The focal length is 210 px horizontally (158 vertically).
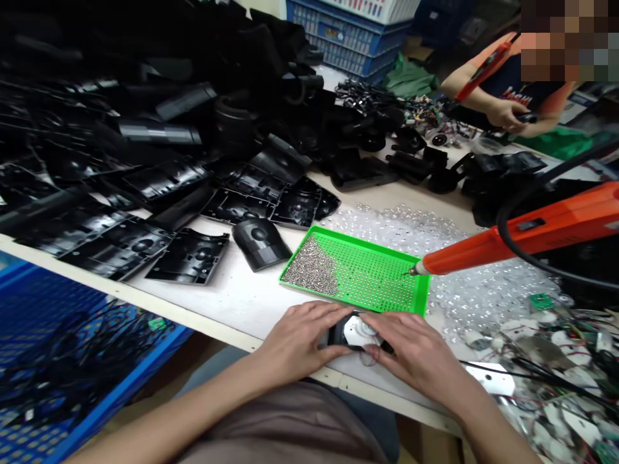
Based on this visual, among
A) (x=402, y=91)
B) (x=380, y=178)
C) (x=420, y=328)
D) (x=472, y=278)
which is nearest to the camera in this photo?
(x=420, y=328)

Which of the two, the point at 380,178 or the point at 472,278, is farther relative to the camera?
the point at 380,178

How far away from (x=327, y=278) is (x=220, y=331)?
0.580 ft

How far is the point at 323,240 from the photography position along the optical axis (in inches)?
15.54

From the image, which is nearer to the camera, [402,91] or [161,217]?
[161,217]

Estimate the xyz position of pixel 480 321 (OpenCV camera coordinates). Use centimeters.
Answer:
(31.3, 21.8, 33.1)

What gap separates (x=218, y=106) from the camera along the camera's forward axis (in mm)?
368

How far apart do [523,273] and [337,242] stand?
14.90 inches

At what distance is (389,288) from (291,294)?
0.173 meters

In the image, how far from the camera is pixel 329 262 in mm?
368

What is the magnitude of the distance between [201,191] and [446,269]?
399 mm

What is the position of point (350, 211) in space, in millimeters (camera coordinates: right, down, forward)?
(93, -60, 442)

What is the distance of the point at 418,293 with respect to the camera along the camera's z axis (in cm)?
34.4

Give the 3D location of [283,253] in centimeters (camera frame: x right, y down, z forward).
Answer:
(-4.1, 4.8, 35.9)

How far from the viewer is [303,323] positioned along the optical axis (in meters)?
0.262

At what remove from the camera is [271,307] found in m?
0.329

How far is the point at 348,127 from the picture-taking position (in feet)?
1.744

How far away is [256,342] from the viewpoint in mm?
293

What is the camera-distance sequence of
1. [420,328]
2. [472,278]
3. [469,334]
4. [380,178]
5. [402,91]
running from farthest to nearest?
[402,91]
[380,178]
[472,278]
[469,334]
[420,328]

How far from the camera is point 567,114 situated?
2.044 meters

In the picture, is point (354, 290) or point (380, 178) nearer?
point (354, 290)

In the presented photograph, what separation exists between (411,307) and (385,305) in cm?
4.9

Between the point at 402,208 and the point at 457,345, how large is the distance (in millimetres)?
378
